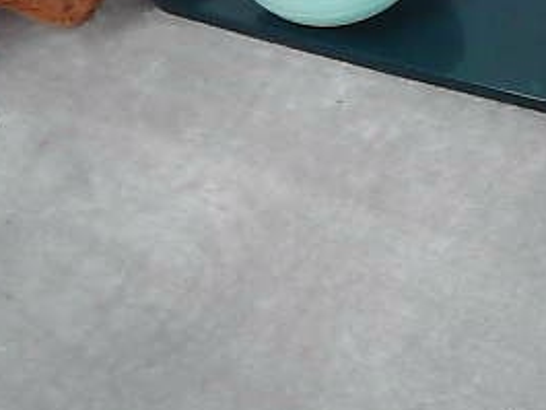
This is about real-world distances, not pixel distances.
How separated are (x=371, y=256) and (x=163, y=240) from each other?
0.102 metres

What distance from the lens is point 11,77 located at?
1.745 feet

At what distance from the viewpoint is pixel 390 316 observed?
40.2 centimetres

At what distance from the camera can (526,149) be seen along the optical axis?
0.430 m

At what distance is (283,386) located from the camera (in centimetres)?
39.6

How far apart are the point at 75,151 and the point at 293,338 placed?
0.548ft

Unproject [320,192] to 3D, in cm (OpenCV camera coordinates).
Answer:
(2.3, -0.6, 44.3)

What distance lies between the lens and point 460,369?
1.256 ft

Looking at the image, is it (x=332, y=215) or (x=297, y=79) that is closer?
(x=332, y=215)

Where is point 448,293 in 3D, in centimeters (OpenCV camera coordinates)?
(7.5, 3.8, 40.2)

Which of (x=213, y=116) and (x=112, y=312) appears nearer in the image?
(x=112, y=312)

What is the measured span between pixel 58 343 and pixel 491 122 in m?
0.228

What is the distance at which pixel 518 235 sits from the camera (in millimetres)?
409

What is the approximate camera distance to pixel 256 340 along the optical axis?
409 mm

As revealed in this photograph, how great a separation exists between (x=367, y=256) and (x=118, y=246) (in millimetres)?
123

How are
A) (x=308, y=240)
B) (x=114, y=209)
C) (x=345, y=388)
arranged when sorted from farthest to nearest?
(x=114, y=209)
(x=308, y=240)
(x=345, y=388)

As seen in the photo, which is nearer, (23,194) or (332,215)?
(332,215)

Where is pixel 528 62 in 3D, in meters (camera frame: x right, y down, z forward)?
(0.123, -0.069, 0.450)

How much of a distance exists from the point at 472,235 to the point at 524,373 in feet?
0.218

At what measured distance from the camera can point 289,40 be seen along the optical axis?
1.624 feet

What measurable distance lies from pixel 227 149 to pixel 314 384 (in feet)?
0.444

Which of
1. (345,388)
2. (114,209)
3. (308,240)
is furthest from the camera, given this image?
(114,209)

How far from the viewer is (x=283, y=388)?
395 millimetres
